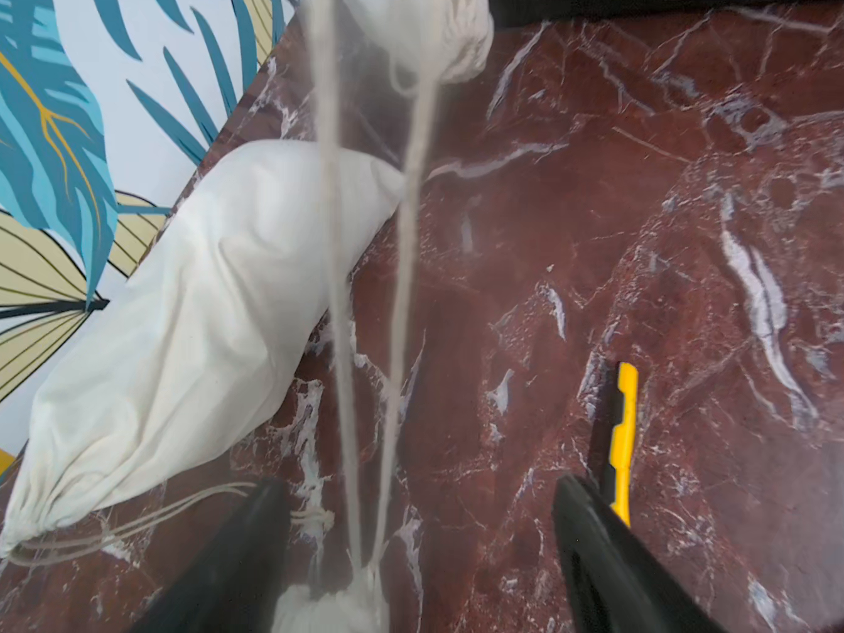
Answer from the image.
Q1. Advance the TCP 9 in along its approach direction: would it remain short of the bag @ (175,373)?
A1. no

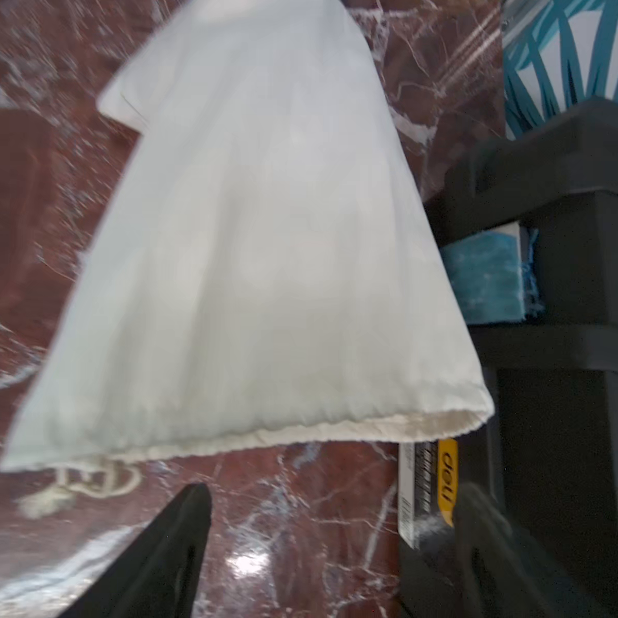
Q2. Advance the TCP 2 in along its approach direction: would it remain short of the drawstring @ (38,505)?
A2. yes

